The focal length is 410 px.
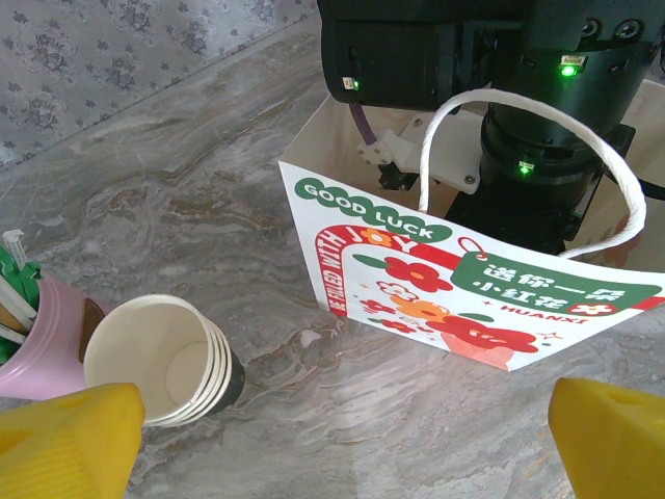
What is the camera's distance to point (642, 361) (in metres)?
0.42

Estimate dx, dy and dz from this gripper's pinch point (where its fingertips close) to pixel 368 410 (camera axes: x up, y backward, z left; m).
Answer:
(-0.125, -0.315, -0.030)

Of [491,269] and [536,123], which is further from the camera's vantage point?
[491,269]

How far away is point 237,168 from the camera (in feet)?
1.74

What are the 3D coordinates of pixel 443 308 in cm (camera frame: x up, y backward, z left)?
(-4.5, -31.9, -8.2)

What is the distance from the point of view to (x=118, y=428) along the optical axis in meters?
0.09

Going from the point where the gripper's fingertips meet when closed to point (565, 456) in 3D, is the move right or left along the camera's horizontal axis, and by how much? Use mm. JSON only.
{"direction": "right", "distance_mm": 48}

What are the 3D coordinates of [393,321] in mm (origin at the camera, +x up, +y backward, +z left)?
(-70, -402, -55)

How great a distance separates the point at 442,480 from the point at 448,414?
60 millimetres

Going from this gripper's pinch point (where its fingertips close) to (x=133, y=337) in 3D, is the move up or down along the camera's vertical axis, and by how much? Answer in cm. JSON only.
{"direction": "down", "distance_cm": 3.3}

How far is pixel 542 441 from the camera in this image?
15.39 inches

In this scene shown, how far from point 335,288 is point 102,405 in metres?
0.30

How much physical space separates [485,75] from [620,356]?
38.4cm

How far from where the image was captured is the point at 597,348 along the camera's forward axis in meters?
0.42

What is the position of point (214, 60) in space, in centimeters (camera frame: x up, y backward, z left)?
(29.1, -62.4, 18.9)

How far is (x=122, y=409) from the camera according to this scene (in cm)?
8.6

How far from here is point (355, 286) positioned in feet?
1.15

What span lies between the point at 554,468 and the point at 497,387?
85mm

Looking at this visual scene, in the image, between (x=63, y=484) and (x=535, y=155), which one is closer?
(x=63, y=484)

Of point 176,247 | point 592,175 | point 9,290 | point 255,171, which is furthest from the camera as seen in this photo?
point 255,171

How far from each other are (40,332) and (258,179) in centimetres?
29.6

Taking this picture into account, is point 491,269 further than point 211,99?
No

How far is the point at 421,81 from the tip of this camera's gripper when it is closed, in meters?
0.14

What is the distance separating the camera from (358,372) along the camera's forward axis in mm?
423

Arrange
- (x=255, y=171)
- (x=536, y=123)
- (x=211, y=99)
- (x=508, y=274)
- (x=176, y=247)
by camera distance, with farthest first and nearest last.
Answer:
1. (x=211, y=99)
2. (x=255, y=171)
3. (x=176, y=247)
4. (x=508, y=274)
5. (x=536, y=123)

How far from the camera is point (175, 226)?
500 mm

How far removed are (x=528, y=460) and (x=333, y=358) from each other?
21.1cm
